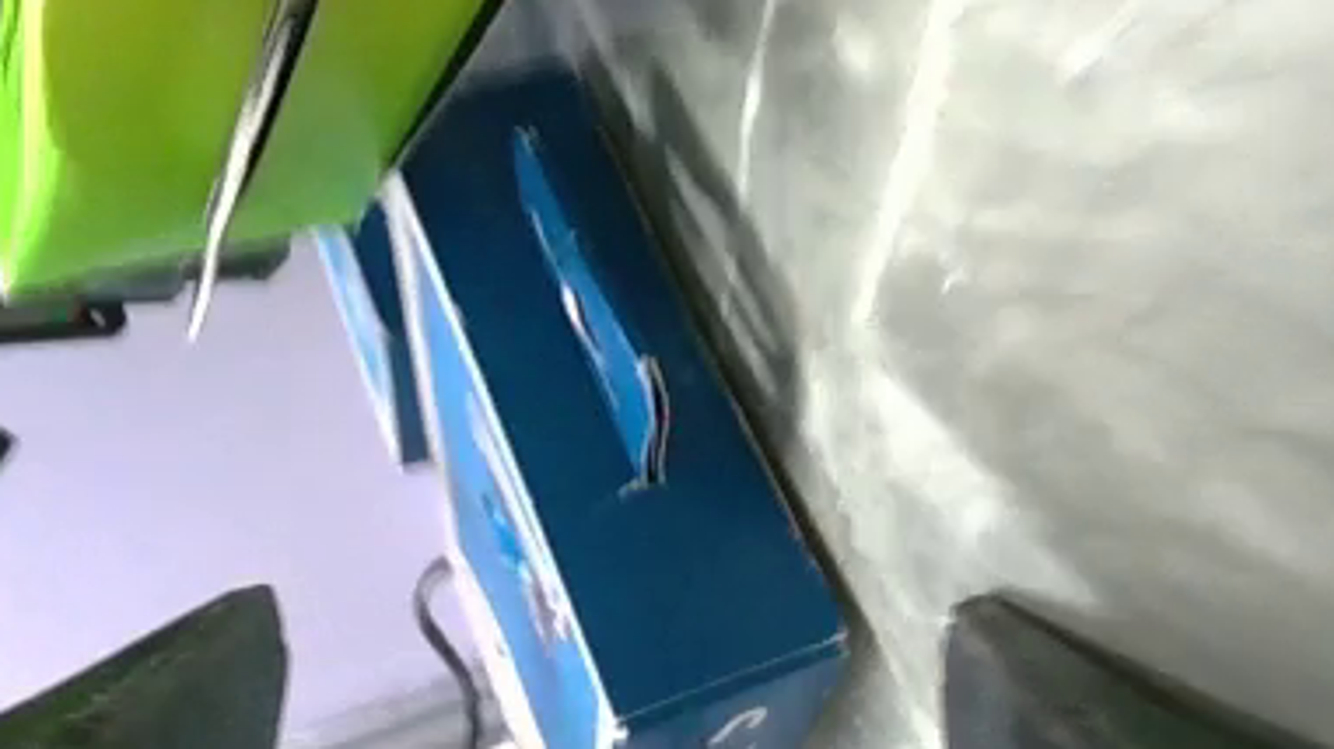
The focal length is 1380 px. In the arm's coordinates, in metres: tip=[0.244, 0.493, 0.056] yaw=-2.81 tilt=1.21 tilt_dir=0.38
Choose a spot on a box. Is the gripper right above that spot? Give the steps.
Box: pixel (652, 603)
Going straight down, the gripper lands at: (920, 523)
Gap right in the image ≈ -0.018 m
Gap up in the image ≈ -0.030 m
Image right, in the arm's axes = (cos(yaw), sin(yaw)) = (cos(-2.81), sin(-2.81)) = (-0.946, -0.326)
Image up, in the arm's axes = (-sin(yaw), cos(yaw)) = (0.326, -0.946)
Move = gap right × image right + gap up × image up = -0.018 × (-0.946, -0.326) + (-0.030) × (0.326, -0.946) = (0.007, 0.034) m
Goal = tip + move = (0.244, 0.493) + (0.007, 0.034) = (0.251, 0.527) m
Distance to move = √(0.007² + 0.034²) = 0.035 m
Lined up (within 0.02 m)? 0.035 ≥ 0.02, so no
